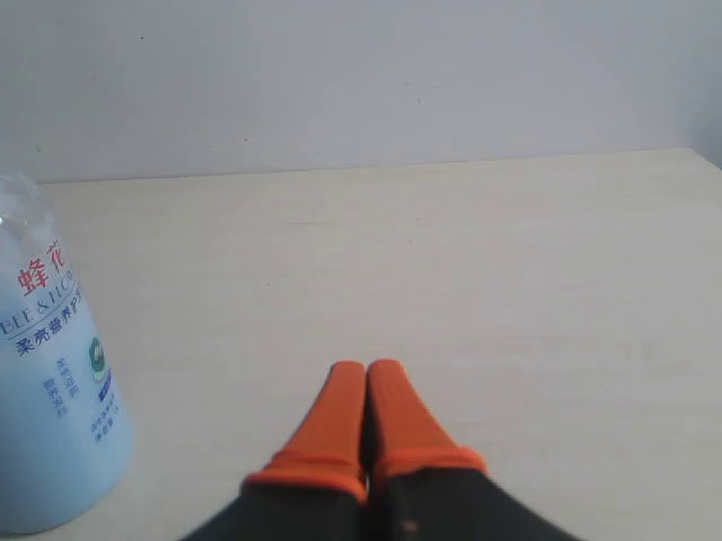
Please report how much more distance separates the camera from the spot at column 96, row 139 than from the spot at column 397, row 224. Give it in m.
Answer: Roughly 0.103 metres farther from the camera.
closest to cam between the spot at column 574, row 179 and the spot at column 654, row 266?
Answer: That's the spot at column 654, row 266.
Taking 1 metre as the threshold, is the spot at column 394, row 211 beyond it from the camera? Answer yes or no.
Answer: No.
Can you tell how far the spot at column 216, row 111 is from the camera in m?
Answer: It's about 0.655 metres away.
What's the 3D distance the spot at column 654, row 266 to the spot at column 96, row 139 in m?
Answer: Roughly 0.616 metres in a straight line.
